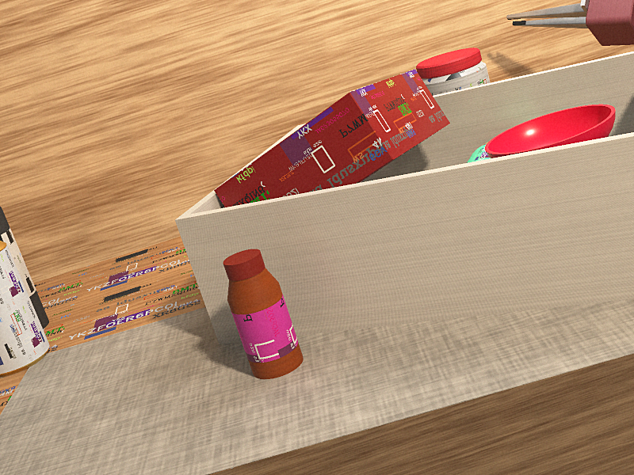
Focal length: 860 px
the bowl at (554, 131) to the spot at pixel (253, 208) dist - 26.8 centimetres
the box at (342, 142) to the bottle at (261, 316) dist - 16.5 centimetres
the spot at pixel (51, 317) to the spot at pixel (75, 28) dist - 42.1 centimetres
the spot at pixel (181, 175) to the spot at pixel (446, 260) dist - 66.3 centimetres
the spot at pixel (9, 354) to the spot at pixel (317, 72) dist - 60.7 centimetres
the box at (342, 142) z-depth - 71.6 centimetres
the bottle at (261, 316)/the spot at pixel (9, 354) farther from lens - the spot at pixel (9, 354)
